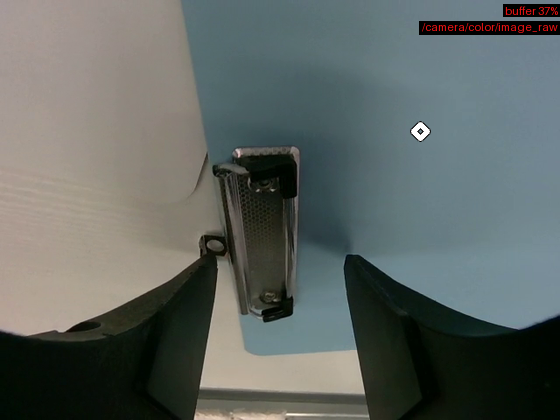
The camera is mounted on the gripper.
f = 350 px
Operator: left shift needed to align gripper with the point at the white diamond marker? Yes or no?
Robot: No
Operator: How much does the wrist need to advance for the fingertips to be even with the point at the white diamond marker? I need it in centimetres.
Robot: ~1.5cm
